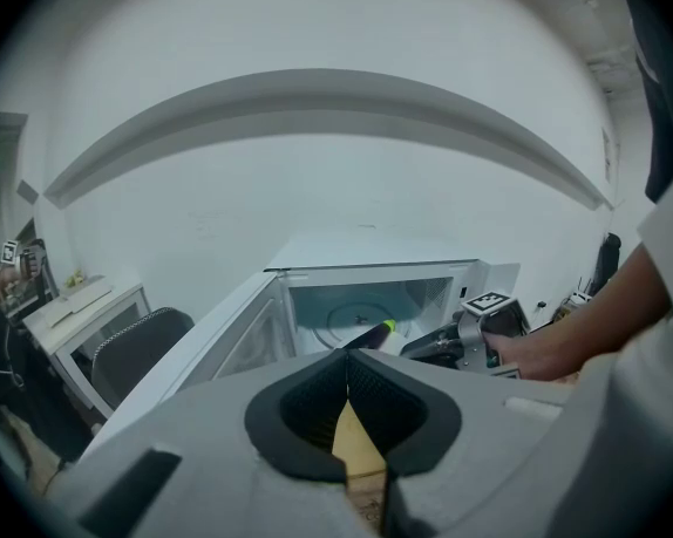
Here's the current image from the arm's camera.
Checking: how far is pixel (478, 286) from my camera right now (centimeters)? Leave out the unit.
26.1
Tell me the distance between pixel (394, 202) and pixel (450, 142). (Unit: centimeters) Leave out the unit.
38.6
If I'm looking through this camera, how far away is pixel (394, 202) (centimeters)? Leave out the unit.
64.6
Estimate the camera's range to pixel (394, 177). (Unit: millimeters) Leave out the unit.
614
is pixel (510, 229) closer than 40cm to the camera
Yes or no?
No.
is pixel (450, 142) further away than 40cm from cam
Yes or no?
Yes.
